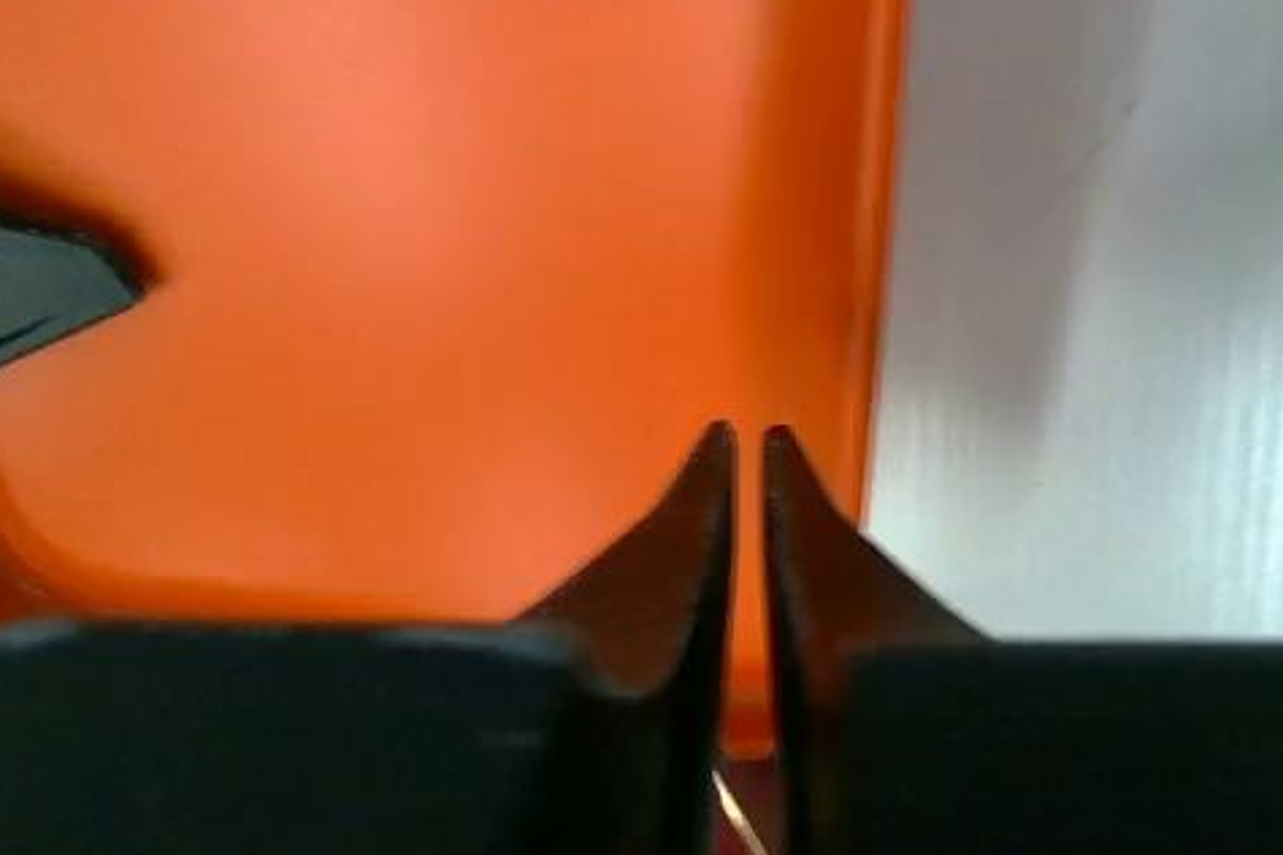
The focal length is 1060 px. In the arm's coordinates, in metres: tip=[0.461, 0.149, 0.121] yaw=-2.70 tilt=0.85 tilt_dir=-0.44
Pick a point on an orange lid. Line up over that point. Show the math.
Orange lid: at (447, 12)
Where the gripper would land: (1033, 303)
Gap right in the picture ≈ -0.052 m
Gap up in the picture ≈ 0.059 m
Picture right, in the arm's axes = (cos(yaw), sin(yaw)) = (cos(-2.70), sin(-2.70)) = (-0.904, -0.427)
Picture up, in the arm's axes = (-sin(yaw), cos(yaw)) = (0.427, -0.904)
Move = gap right * picture right + gap up * picture up = -0.052 * (-0.904, -0.427) + 0.059 * (0.427, -0.904) = (0.072, -0.031) m
Goal = tip + move = (0.461, 0.149) + (0.072, -0.031) = (0.533, 0.118) m
Distance to move = sqrt(0.072^2 + (-0.031)^2) = 0.078 m
Already lined up (within 0.02 m)? 0.078 >= 0.02, so no
